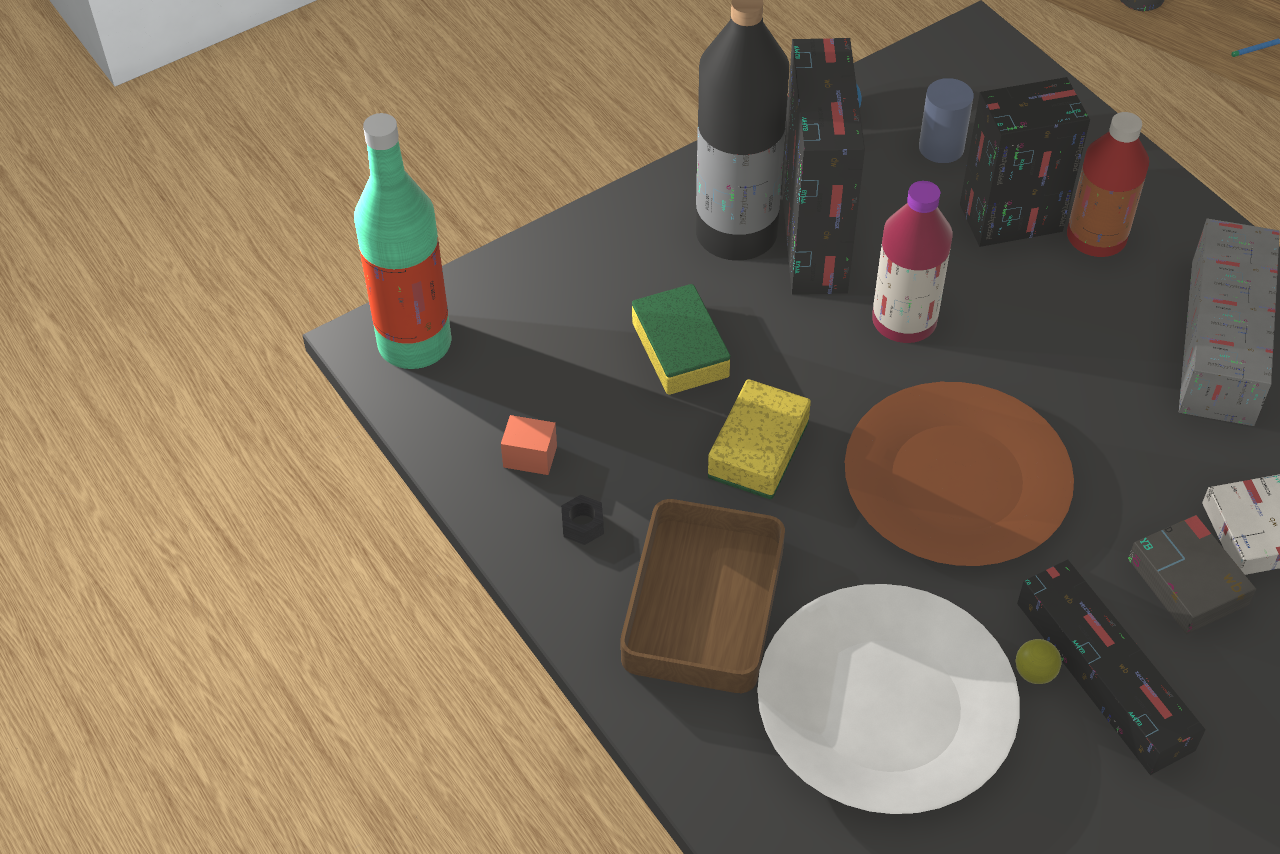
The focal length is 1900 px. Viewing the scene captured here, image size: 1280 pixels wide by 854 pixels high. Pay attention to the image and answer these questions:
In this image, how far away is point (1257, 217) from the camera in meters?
2.997

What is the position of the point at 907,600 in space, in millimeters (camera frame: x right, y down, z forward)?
(243, 158, 1733)

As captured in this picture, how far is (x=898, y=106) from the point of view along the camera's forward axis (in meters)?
2.153

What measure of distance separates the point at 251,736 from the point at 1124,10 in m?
1.921

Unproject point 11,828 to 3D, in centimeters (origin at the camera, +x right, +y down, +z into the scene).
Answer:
(-78.6, 50.2, 238.1)

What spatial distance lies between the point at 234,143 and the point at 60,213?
11.81 inches

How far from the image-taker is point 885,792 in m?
1.624

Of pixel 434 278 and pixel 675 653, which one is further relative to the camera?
pixel 434 278

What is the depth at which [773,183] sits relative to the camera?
194.3cm

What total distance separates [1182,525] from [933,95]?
0.561 metres

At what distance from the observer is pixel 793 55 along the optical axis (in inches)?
74.91

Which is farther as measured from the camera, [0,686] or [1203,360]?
[0,686]

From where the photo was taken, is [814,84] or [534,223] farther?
[534,223]

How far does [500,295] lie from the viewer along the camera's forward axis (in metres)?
1.986

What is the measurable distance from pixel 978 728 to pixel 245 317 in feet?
5.170

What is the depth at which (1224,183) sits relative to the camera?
304.3 centimetres

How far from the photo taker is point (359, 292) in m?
2.917
